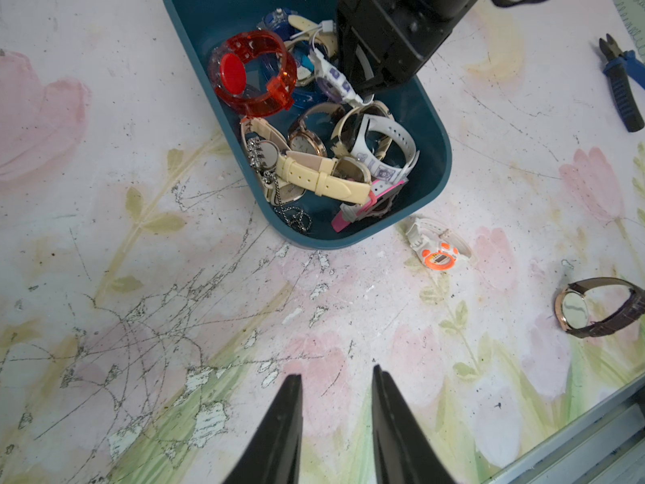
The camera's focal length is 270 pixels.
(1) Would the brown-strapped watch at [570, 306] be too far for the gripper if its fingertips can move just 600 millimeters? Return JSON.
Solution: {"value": false}
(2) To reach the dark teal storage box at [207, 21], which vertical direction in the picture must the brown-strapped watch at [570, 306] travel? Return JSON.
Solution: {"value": "up"}
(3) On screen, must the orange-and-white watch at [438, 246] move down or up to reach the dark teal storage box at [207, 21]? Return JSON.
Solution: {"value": "up"}
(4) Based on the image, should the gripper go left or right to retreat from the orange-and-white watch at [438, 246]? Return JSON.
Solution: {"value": "left"}
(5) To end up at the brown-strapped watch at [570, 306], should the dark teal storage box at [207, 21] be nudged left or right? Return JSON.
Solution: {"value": "right"}
